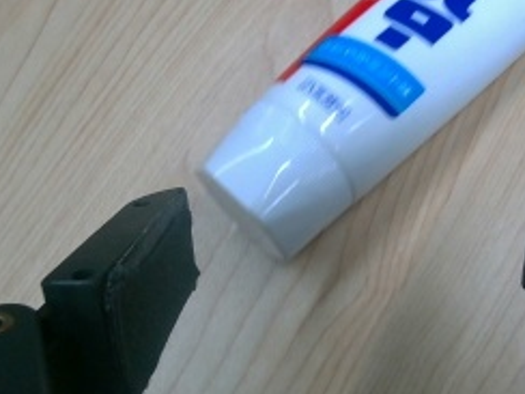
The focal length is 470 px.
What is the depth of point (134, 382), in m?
0.073
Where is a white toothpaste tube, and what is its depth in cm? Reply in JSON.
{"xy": [448, 20], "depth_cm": 13.3}
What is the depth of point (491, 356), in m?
0.133
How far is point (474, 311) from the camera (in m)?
0.137
